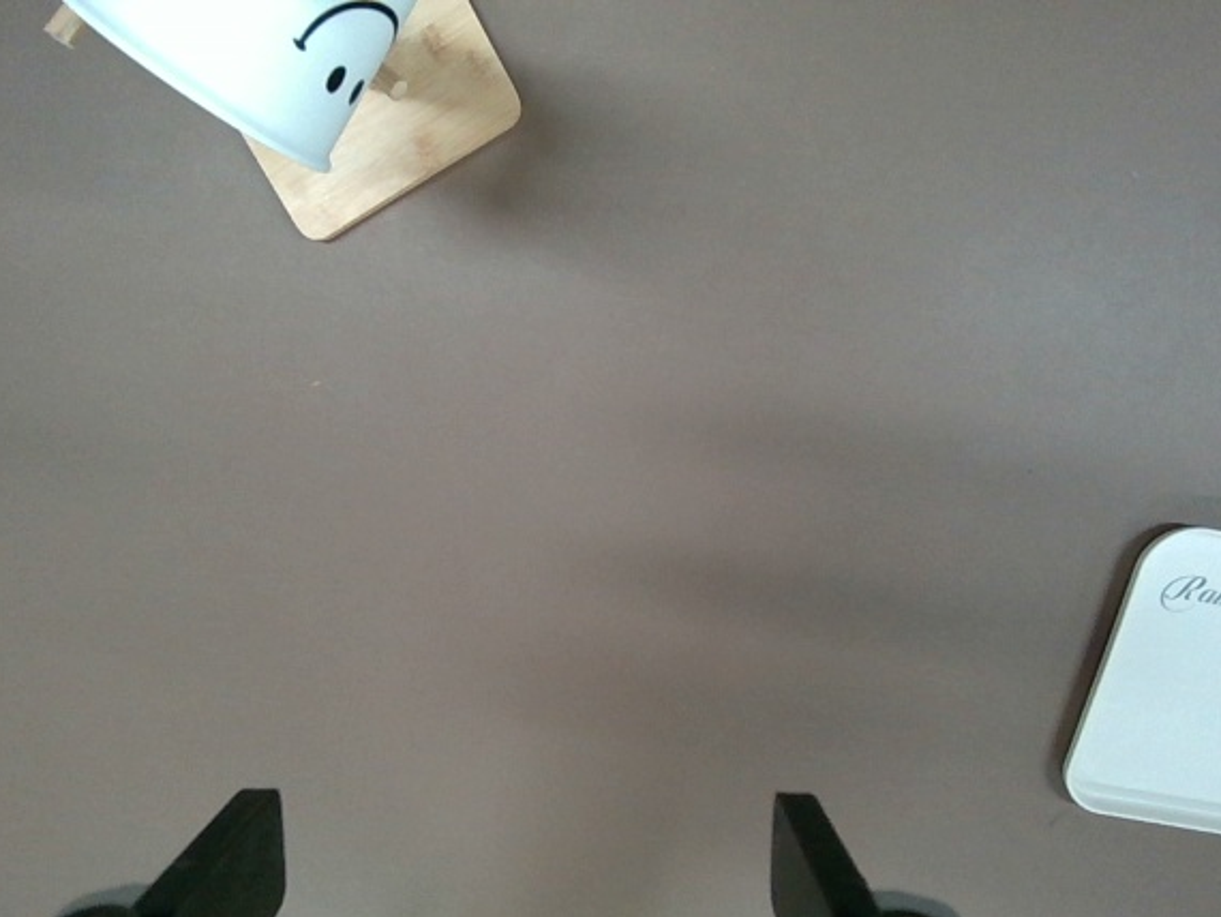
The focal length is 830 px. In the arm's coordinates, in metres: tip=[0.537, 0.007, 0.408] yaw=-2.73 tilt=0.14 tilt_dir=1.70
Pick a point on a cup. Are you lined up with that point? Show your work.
Cup: pixel (243, 67)
Spot straight below the gripper: (589, 480)
Offset right in the picture ≈ -0.094 m
Offset up in the picture ≈ 0.180 m
Picture right, in the arm's axes = (cos(yaw), sin(yaw)) = (cos(-2.73), sin(-2.73)) = (-0.916, -0.400)
Picture up, in the arm's axes = (-sin(yaw), cos(yaw)) = (0.400, -0.916)
Move = offset right × picture right + offset up × picture up = -0.094 × (-0.916, -0.400) + 0.180 × (0.400, -0.916) = (0.158, -0.127) m
Goal = tip + move = (0.537, 0.007) + (0.158, -0.127) = (0.695, -0.120) m
Length of the move = √(0.158² + (-0.127)²) = 0.203 m
Lined up (within 0.02 m)? 0.203 ≥ 0.02, so no
